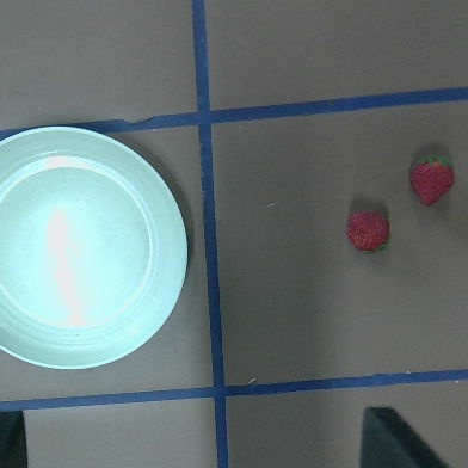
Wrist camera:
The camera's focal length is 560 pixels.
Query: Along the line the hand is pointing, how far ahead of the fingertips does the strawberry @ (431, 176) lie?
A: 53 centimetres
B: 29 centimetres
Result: B
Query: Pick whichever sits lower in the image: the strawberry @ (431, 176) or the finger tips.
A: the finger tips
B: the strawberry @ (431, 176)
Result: A
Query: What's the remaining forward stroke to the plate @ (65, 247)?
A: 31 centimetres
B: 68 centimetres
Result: A
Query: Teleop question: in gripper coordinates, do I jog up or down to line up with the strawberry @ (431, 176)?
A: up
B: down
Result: A
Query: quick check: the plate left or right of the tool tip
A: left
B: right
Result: A
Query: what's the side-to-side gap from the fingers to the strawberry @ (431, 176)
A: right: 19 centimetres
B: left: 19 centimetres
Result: A
